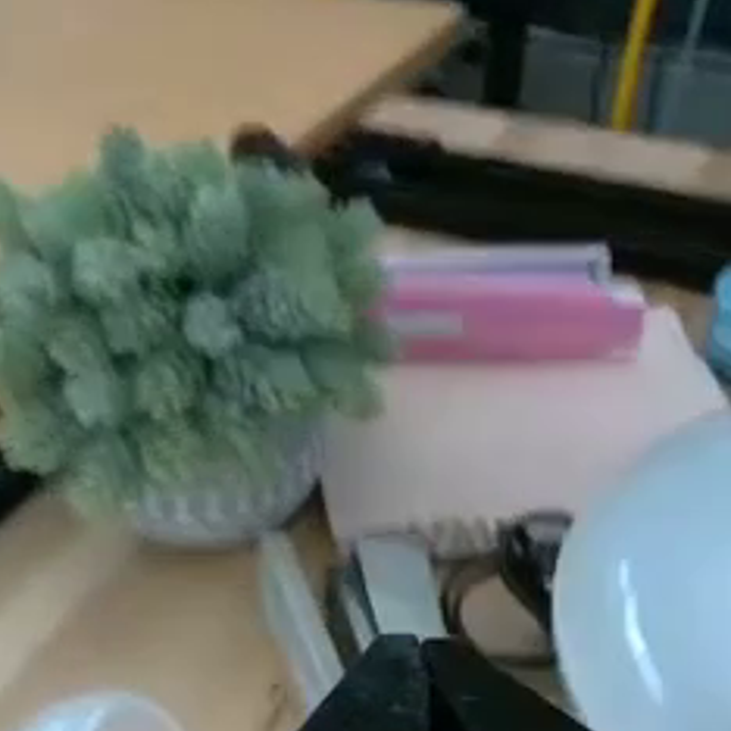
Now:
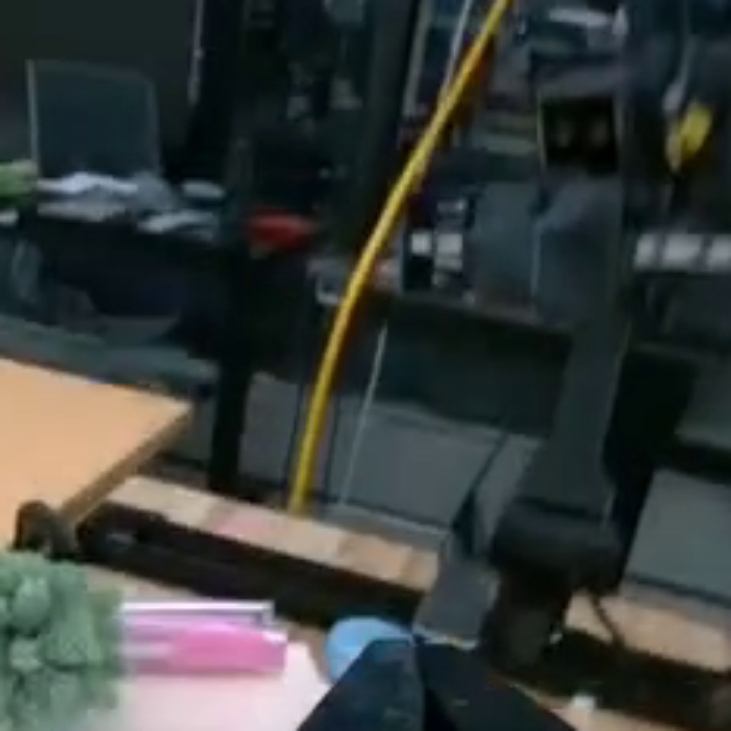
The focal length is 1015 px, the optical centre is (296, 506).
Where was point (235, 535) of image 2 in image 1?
[542, 160]
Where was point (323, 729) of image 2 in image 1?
on the gripper
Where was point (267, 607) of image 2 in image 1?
[601, 256]
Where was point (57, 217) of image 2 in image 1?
out of view
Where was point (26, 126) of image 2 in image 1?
out of view
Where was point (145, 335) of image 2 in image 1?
out of view
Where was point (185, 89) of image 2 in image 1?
out of view
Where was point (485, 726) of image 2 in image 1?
on the gripper
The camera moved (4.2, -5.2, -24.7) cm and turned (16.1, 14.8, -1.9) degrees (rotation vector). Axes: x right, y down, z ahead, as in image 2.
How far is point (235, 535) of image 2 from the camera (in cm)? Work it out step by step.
Same point in image 1: (542, 160)
Lens distortion: small
With the camera's turn undone = (542, 160) rotated by (-16.1, -14.8, 1.9) degrees = (274, 468)
Shift in y = 468 − 535 = -67 px
Pixels from centre = 468 − 506 = -38 px
Depth = (focal length × move down − pixels from centre × move ahead) / shift = (1015 × (-5.2) − (-38) × (-24.7)) / (-67) = (-5278 − 938.6) / (-67) = -6216.6 / (-67) = 92.8 cm
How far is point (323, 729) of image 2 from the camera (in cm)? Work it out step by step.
Same point in image 1: it moves with the camera, so can't triangulate
Estimated depth ≈ 8.1 cm
